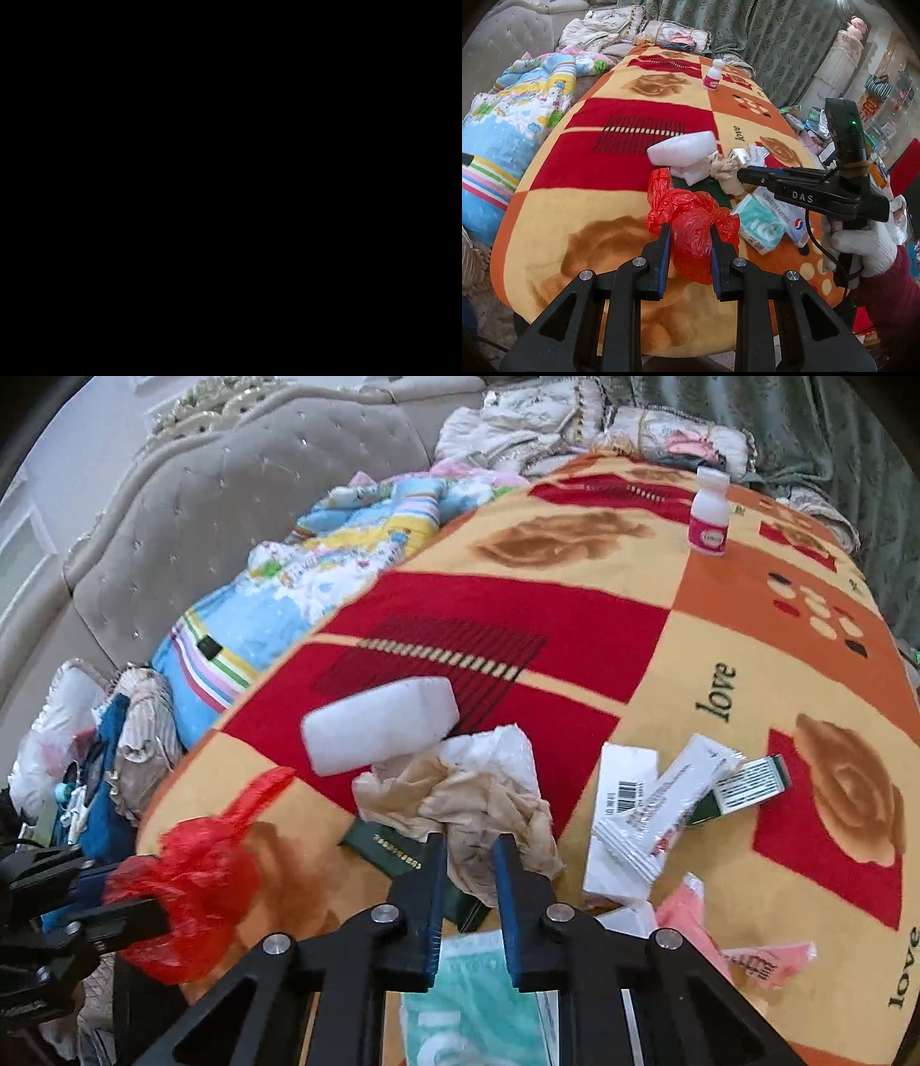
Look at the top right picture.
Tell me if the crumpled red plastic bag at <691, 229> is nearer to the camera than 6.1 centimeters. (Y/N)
N
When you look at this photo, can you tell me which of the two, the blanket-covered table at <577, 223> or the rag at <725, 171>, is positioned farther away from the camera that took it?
The more distant is the rag.
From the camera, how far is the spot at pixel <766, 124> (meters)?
Roughly 0.476 meters from the viewpoint.
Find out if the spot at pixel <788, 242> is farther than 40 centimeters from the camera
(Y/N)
N
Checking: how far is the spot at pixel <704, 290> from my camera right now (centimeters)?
About 17.2 centimeters from the camera.
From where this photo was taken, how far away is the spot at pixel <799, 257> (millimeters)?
229 millimeters, roughly.
